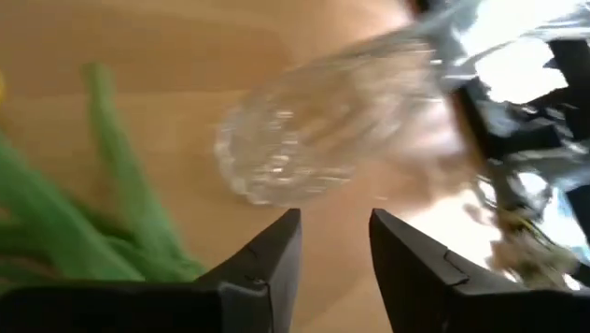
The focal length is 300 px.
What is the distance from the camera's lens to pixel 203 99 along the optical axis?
0.525 feet

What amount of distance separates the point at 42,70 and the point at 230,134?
8.1 centimetres

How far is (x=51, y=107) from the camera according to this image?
0.382ft

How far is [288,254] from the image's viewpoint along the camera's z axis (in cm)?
8.2

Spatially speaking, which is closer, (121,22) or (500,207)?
(121,22)

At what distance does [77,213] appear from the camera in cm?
10.9

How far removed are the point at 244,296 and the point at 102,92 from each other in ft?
0.395

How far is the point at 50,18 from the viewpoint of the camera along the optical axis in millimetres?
125

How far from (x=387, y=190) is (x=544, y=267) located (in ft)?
0.874

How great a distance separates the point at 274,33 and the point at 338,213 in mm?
132

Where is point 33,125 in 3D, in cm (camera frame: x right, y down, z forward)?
(-9.6, -1.5, 11.1)

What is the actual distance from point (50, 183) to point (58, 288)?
9.2 centimetres

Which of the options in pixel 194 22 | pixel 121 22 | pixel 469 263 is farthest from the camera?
pixel 194 22

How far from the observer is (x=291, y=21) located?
0.228 meters

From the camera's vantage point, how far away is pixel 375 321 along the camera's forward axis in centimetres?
19.3

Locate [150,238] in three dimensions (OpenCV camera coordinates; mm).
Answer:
(-57, 28, 119)

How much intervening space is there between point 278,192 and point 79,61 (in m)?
0.110

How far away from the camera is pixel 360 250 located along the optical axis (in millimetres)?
204

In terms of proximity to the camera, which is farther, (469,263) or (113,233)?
(113,233)

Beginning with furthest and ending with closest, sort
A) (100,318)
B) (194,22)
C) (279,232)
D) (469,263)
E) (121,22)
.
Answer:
(194,22)
(121,22)
(279,232)
(469,263)
(100,318)

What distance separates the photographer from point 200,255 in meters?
0.136

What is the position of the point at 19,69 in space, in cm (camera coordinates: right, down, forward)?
(-10.3, -3.6, 11.3)
